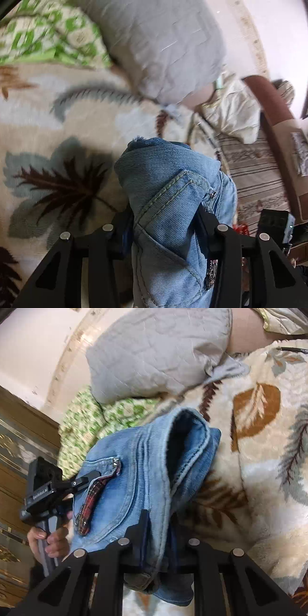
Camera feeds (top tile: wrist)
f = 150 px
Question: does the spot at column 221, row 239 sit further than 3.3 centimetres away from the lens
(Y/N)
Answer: Y.

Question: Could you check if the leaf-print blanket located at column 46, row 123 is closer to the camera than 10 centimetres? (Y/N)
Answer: N.

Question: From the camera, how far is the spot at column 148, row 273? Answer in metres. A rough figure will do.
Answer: Around 0.07 metres.

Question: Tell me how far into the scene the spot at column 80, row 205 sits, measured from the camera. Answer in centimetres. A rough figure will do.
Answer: Around 15 centimetres.

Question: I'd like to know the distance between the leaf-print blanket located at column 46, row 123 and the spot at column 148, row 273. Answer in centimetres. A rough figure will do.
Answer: Around 20 centimetres.

